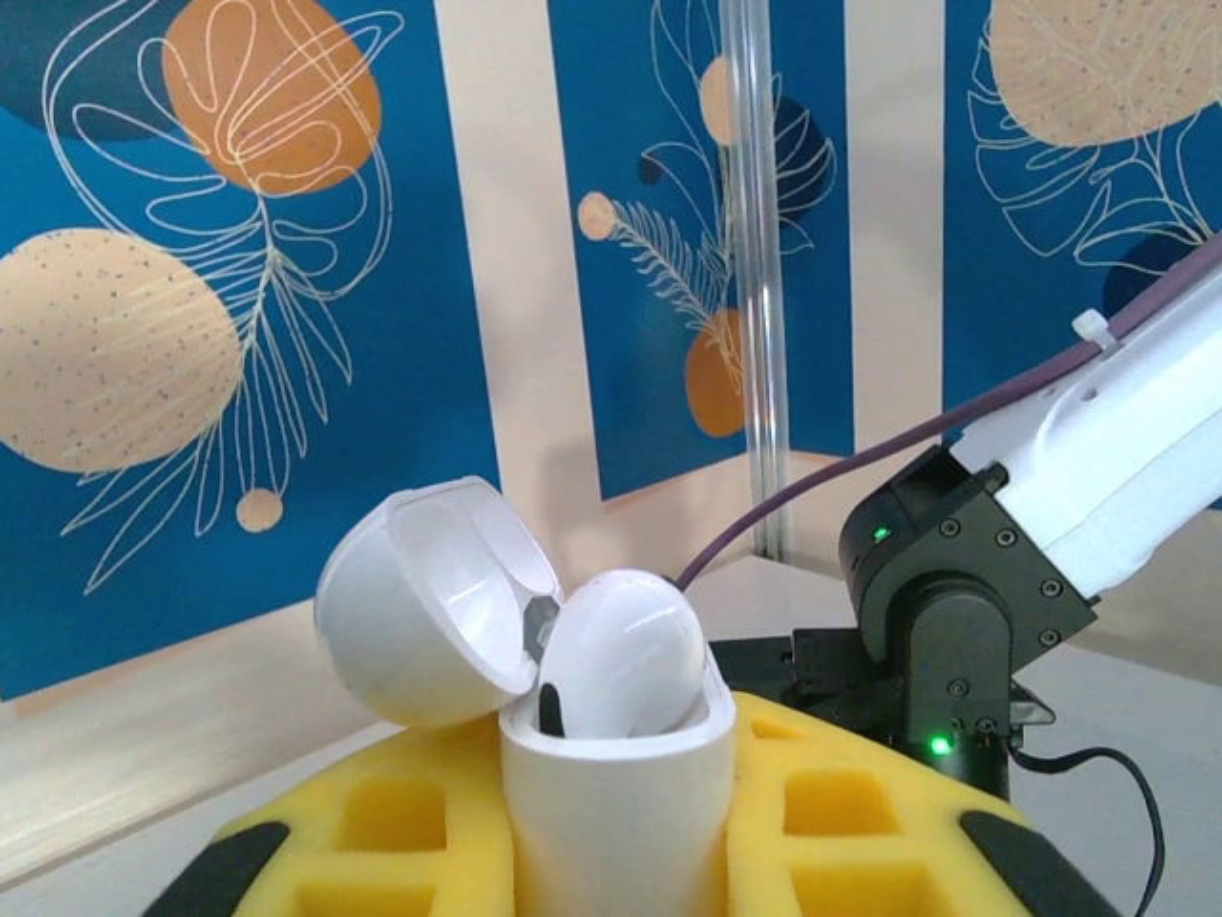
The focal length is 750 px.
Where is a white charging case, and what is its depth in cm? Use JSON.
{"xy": [615, 826], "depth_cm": 5.7}
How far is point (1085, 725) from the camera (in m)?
0.576
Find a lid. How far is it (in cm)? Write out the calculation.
Position in the image: (415, 608)
Edges: (377, 507), (497, 707)
Size in pixels = √((497 − 377)² + (707 − 507)²) = 233 px
True size ≈ 2.0 cm
Depth = focal length × true size / size in pixels = 750 × 2.0 / 233 = 6.4 cm
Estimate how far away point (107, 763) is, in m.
0.563
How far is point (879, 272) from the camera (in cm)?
84.1
